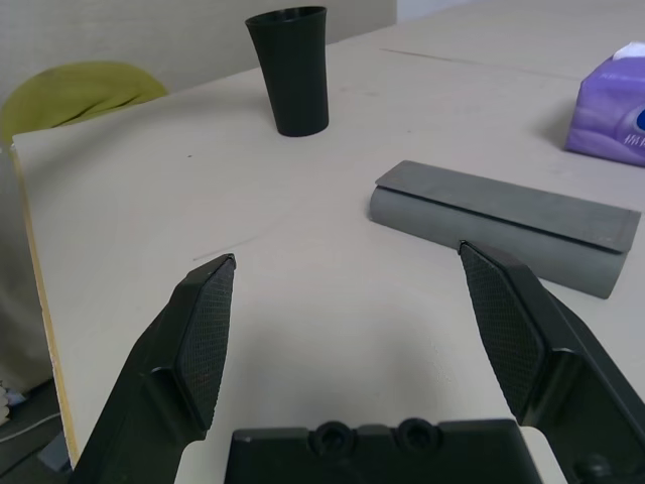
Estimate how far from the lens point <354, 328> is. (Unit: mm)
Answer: That's 227 millimeters.
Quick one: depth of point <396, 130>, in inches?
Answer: The camera is 16.9 inches from point <396, 130>.
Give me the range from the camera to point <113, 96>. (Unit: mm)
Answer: About 894 millimeters from the camera.
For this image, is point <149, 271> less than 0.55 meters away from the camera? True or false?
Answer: true
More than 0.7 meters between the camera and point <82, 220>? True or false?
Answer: false
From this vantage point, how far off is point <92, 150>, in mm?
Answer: Somewhere near 496 millimeters.
